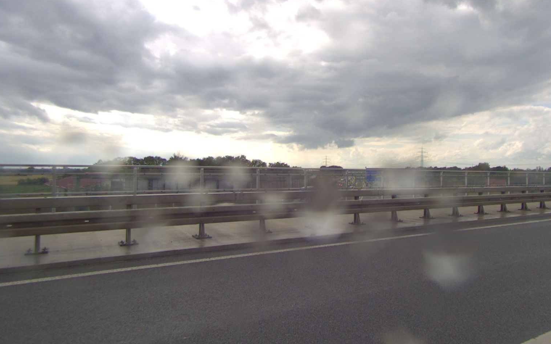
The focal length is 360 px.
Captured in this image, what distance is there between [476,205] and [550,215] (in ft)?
6.94

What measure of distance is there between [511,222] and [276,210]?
662 centimetres

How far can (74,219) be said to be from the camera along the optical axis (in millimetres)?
5578

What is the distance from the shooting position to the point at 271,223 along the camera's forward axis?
8206 millimetres

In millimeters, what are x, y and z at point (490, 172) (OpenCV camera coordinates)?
(10618, 16, 17754)

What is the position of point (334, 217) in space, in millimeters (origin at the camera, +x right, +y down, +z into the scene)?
(1555, 1144, 9445)

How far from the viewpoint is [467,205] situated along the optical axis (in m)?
12.9

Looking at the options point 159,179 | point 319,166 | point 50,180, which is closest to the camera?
point 50,180

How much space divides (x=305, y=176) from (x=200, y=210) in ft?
19.8

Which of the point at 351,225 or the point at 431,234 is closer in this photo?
the point at 431,234

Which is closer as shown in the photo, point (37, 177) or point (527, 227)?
point (37, 177)

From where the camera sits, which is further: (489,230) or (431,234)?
(489,230)

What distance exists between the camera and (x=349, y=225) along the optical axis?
8.34 meters

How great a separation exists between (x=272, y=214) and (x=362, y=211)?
13.2ft

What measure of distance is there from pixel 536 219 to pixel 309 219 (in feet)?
23.4

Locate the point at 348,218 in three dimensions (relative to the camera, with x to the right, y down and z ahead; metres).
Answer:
(1.88, 1.14, 9.24)

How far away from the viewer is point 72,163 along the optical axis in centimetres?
852

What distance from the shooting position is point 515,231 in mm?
8357

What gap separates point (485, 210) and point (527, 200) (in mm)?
5204

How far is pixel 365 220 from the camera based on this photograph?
29.4 feet

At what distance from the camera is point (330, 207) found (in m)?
8.11

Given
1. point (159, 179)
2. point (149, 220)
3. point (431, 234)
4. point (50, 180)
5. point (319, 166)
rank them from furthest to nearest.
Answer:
1. point (159, 179)
2. point (319, 166)
3. point (50, 180)
4. point (431, 234)
5. point (149, 220)

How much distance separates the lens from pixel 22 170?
8.03 metres
